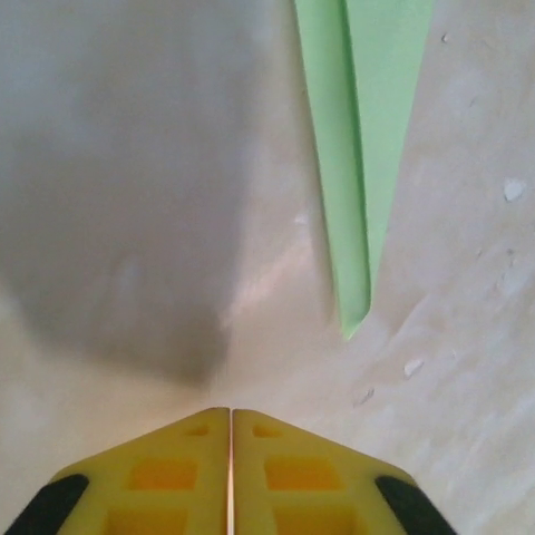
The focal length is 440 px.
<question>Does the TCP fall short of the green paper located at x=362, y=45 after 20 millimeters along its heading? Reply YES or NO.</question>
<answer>YES</answer>
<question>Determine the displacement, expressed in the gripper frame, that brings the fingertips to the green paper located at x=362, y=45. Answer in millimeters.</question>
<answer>Shift 28 millimeters right, 75 millimeters up and 36 millimeters forward.</answer>
